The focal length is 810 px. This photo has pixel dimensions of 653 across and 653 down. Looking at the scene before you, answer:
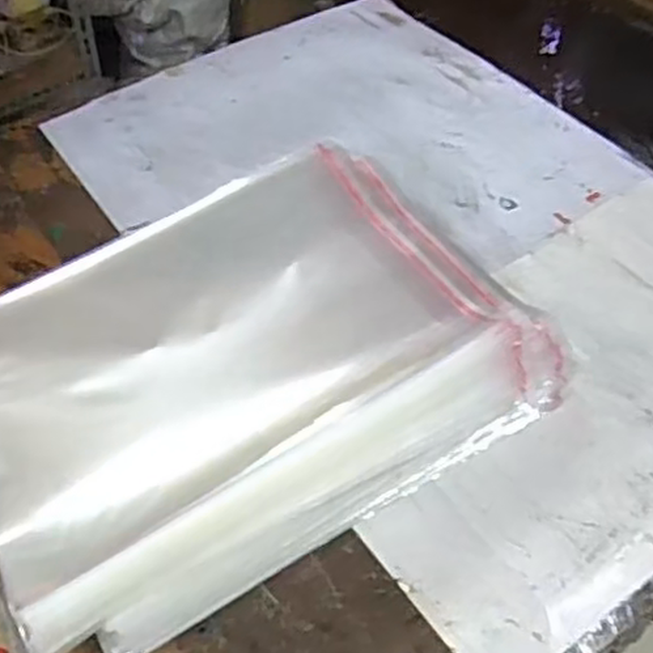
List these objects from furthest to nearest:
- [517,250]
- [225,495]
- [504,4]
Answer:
1. [504,4]
2. [517,250]
3. [225,495]

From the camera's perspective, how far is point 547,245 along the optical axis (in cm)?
75.2

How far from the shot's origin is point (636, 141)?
1.954 metres

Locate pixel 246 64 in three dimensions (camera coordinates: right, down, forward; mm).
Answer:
(-93, -303, 931)

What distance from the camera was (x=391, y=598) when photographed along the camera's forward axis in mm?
559

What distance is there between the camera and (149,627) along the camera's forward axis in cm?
50.6

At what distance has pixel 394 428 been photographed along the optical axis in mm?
555

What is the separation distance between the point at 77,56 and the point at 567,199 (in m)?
1.222

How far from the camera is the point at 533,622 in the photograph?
0.546 metres

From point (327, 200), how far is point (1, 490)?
0.345 m

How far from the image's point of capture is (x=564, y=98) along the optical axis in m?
1.965

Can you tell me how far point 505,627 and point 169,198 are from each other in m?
0.501

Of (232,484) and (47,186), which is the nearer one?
(232,484)

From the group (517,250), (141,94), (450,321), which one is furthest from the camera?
(141,94)

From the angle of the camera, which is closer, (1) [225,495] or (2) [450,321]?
(1) [225,495]

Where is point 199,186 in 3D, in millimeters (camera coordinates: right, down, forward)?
(-129, -142, 814)

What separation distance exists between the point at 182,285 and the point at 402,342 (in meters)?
0.179

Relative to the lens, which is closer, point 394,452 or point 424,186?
point 394,452

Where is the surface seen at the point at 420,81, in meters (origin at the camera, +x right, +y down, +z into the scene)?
(0.106, -0.277, 0.923)

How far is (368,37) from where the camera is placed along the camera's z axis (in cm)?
96.8

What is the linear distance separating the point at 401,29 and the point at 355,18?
6.2 centimetres

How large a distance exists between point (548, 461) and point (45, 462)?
36.1 cm

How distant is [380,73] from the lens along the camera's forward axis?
929 mm
